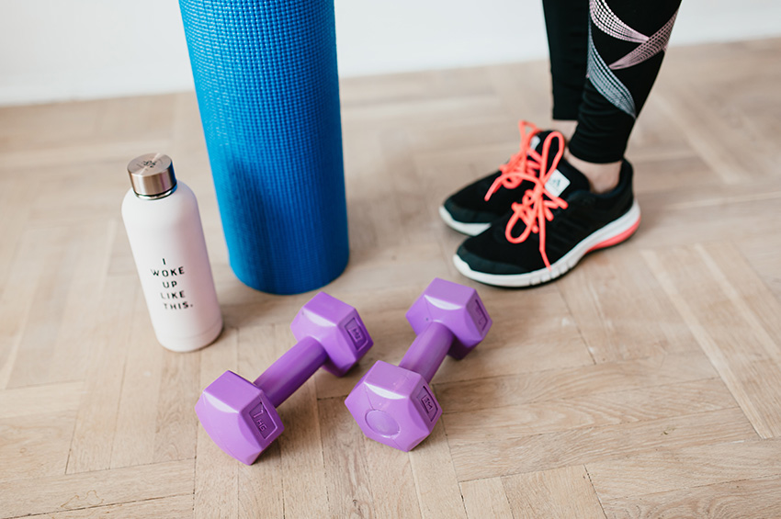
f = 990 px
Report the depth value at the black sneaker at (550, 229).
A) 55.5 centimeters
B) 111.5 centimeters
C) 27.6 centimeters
B)

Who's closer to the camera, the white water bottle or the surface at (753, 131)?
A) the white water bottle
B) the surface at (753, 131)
A)

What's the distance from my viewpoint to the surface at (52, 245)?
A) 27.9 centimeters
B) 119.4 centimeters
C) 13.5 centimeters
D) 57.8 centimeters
B)

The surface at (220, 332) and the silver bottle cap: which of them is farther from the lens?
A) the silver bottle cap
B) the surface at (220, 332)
B)

